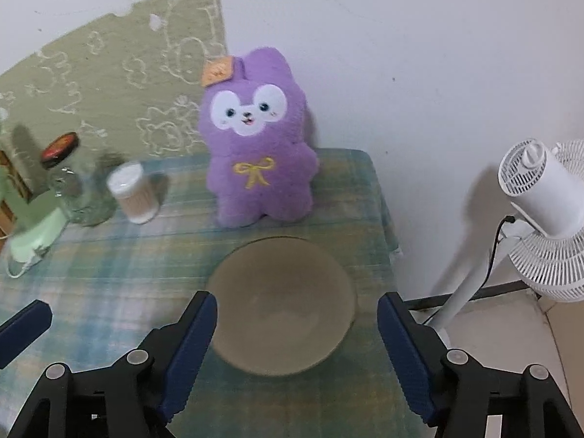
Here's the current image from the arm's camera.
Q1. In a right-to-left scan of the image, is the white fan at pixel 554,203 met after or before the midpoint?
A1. before

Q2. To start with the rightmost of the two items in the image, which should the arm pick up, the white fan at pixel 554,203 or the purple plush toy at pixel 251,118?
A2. the white fan

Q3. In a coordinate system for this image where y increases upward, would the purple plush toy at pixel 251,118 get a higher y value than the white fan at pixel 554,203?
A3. yes

